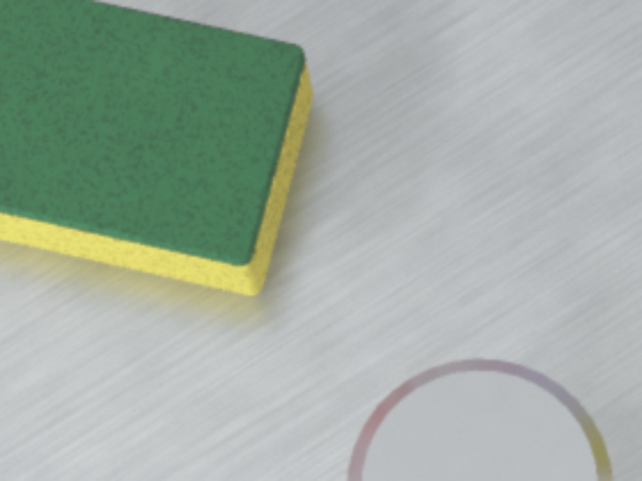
How far does the camera sit from the sponge near (108, 133)? (Unit: cm)

74.9

How far into the scene is the surface at (14, 40), counting from the camera? (Unit: cm)

75.9

Looking at this photo, what's the depth of the surface at (138, 56)? (Unit: cm)

75.5

For this image, determine the depth of the surface at (44, 140). (Unit: cm)

74.9

